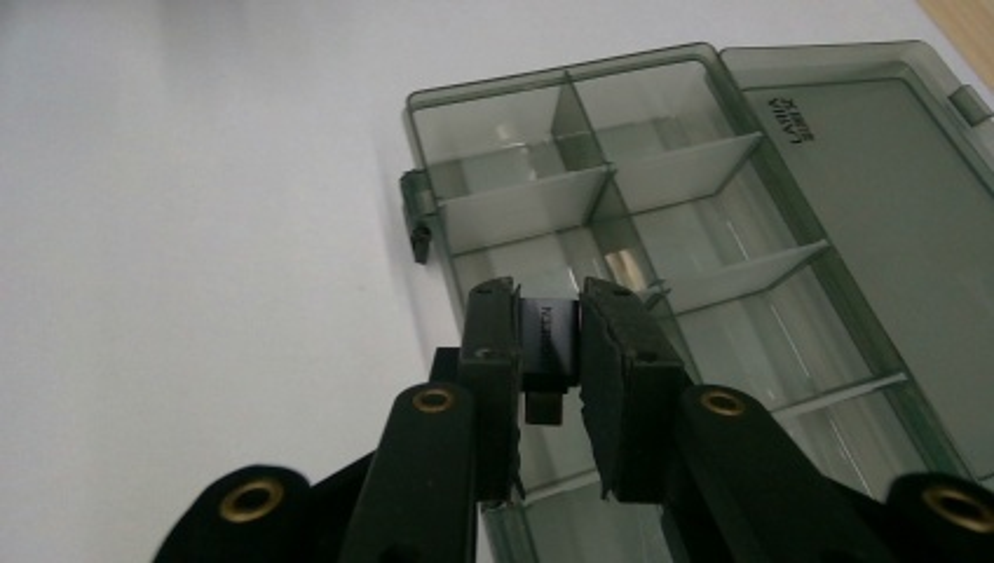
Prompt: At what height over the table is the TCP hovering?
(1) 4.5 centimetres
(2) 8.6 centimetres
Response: (2) 8.6 centimetres

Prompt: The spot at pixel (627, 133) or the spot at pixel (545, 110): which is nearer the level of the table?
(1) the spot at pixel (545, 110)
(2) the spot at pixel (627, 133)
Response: (2) the spot at pixel (627, 133)

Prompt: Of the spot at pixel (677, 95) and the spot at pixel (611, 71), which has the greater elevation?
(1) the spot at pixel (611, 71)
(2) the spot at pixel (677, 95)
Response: (1) the spot at pixel (611, 71)

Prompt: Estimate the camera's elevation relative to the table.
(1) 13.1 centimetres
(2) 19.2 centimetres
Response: (2) 19.2 centimetres

